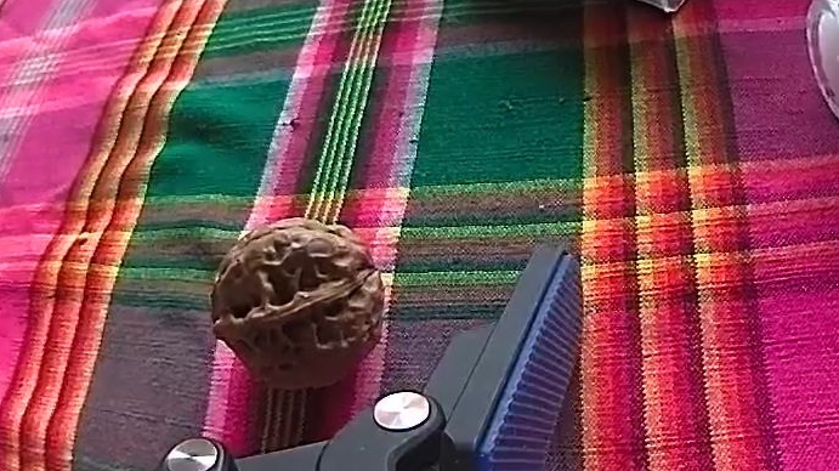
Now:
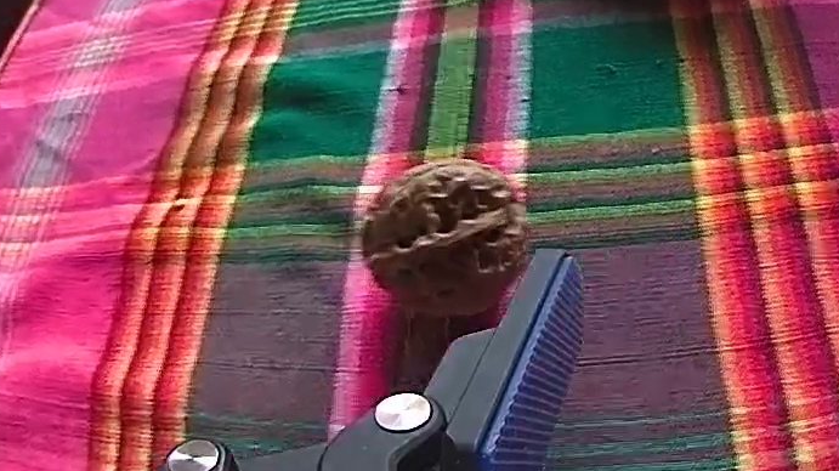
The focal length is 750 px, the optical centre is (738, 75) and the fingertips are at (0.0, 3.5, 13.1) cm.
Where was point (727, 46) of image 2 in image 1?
[641, 82]
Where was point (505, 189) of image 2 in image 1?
[351, 256]
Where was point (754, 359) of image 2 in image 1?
[623, 467]
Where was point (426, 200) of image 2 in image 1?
[261, 267]
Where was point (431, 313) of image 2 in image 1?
[276, 385]
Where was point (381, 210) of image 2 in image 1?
[224, 273]
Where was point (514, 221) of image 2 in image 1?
[360, 292]
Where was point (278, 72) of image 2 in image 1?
[184, 100]
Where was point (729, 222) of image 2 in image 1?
[613, 298]
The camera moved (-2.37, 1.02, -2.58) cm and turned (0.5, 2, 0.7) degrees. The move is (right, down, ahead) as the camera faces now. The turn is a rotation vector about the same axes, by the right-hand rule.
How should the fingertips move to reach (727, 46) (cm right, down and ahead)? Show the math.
In image 1: (641, 82)
Lens distortion: small
Without the rotation = (641, 82) rotated by (-0.5, -2, -0.7) degrees = (614, 90)
Shift in x = 614 − 727 = -113 px
Pixels from centre = 614 − 738 = -124 px
Depth = (focal length × move right − pixels from centre × move ahead) / shift = (750 × (-2.37) − (-124) × (-2.58)) / (-113) = (-1777.5 − 319.92) / (-113) = -2097.42 / (-113) = 18.6 cm
Right of the camera = (x − centre x) × depth / focal length = (727 − 738) × 18.6 / 750 = -0.3 cm
Down from the camera = (y − centre y) × depth / focal length = (46 − 75) × 18.6 / 750 = -0.7 cm
Offset = (right, down, depth) − fingertips = (-0.3, -0.7, 18.6) − (0.0, 3.5, 13.1) = (-0.3, -4.2, 5.5) cm
Would closing now pinch that exact spot? no
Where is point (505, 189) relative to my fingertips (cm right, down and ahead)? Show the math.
In image 1: (351, 256)
Lens distortion: too large to triangulate
Depth by eye ≈ 13.1 cm
Right of the camera ≈ -4.2 cm
Down from the camera ≈ 2.1 cm
Offset = (right, down, depth) − fingertips = (-4.2, 2.1, 13.1) − (0.0, 3.5, 13.1) = (-4.2, -1.4, 0.0) cm
Would closing now pinch that exact spot? maybe
